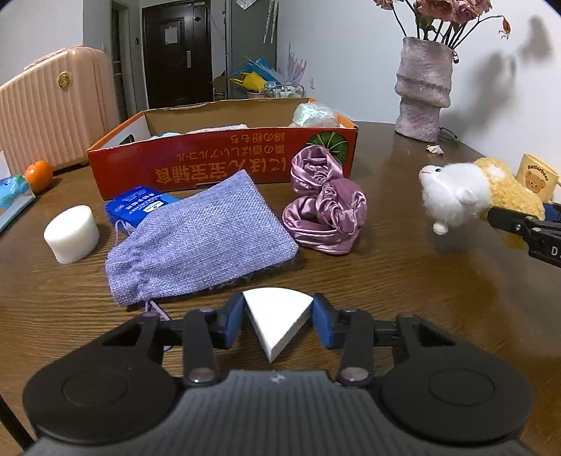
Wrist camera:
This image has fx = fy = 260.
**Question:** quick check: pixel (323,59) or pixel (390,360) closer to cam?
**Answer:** pixel (390,360)

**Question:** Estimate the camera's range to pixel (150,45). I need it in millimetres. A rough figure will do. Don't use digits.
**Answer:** three thousand one hundred fifty-five millimetres

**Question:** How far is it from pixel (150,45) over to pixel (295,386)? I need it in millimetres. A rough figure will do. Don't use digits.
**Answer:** four thousand nine hundred fifty-four millimetres

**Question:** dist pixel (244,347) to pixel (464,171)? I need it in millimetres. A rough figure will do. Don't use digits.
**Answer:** two hundred twenty millimetres

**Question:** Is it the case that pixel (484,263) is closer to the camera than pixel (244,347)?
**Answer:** no

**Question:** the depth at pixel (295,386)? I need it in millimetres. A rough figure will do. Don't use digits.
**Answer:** fifty-five millimetres

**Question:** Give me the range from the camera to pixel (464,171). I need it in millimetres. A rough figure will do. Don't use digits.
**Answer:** one hundred eighty millimetres

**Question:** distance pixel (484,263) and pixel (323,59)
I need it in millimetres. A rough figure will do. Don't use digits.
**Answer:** one thousand six hundred forty-eight millimetres

